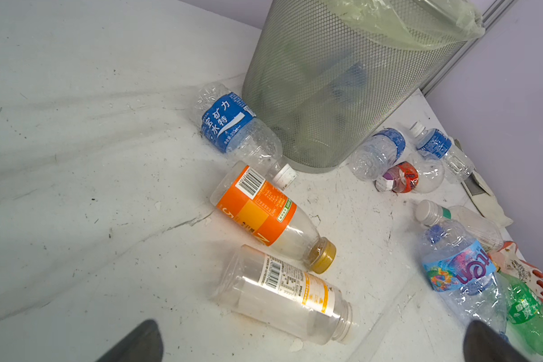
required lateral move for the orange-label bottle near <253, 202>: left
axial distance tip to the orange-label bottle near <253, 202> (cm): 22.1
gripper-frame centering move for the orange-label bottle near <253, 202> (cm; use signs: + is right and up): [-6.5, -9.6]
